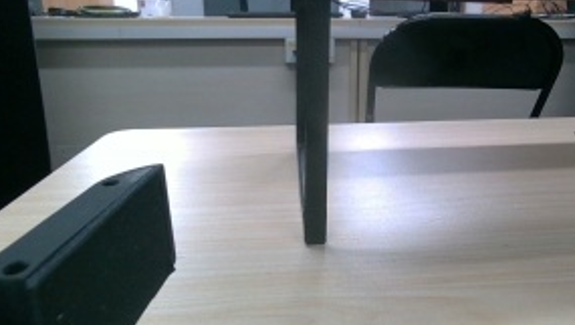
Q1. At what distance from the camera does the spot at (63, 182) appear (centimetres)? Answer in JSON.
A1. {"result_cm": 43.8}

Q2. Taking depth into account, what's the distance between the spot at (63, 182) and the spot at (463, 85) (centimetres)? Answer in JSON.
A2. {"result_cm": 79.7}

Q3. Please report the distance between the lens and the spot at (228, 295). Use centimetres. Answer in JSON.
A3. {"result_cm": 25.2}

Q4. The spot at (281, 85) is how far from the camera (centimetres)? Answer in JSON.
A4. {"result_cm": 155.5}

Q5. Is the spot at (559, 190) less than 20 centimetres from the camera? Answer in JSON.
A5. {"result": false}

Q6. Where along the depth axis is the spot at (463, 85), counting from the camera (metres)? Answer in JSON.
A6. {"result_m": 0.930}

